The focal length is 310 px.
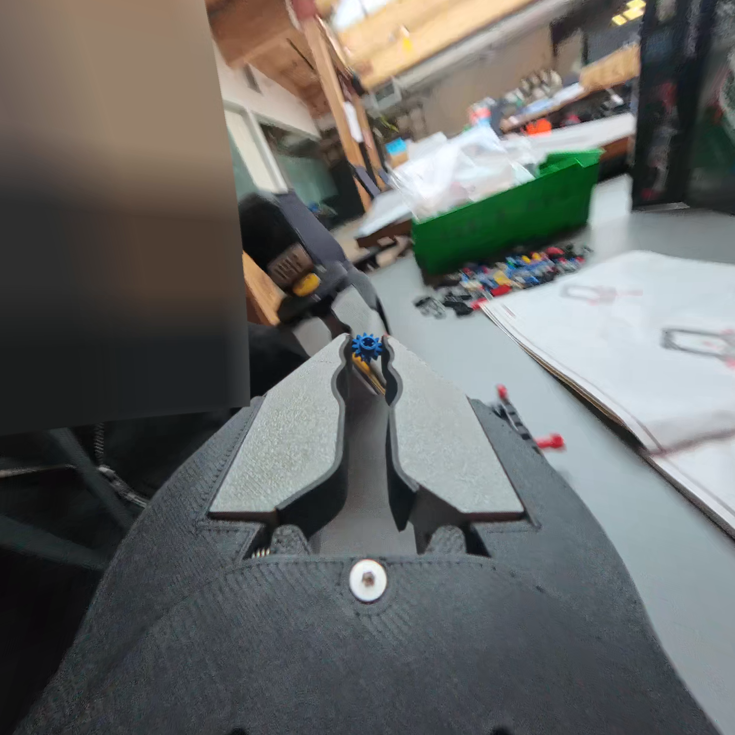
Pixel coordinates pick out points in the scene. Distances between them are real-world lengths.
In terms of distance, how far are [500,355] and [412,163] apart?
0.511 meters

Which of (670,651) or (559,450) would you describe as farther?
(559,450)

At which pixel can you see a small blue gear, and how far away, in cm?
[367,346], 14.6 cm

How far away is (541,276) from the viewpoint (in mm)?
409

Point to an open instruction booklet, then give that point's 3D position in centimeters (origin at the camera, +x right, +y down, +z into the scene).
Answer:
(637, 338), at (22.6, -2.5, 26.0)

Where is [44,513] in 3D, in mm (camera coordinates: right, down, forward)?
(-191, 86, 183)

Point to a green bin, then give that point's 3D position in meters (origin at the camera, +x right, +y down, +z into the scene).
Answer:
(505, 222), at (0.227, -0.239, 0.507)

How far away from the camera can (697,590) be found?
0.134 m

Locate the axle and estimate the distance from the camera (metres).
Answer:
(368, 374), 0.196 metres

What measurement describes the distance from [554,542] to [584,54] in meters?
7.283

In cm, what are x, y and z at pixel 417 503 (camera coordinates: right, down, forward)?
(1.1, 3.0, 6.9)

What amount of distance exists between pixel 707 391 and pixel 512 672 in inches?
9.72

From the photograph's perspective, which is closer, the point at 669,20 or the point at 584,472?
the point at 584,472

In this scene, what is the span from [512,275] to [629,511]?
0.358 meters

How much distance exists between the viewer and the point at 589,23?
188.81 inches

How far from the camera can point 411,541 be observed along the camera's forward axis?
0.196 m

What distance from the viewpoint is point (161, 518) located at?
0.204ft

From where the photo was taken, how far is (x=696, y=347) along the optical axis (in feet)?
0.746

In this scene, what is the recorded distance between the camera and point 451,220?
510 millimetres

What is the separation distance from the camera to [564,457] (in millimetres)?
203

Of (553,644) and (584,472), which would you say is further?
(584,472)
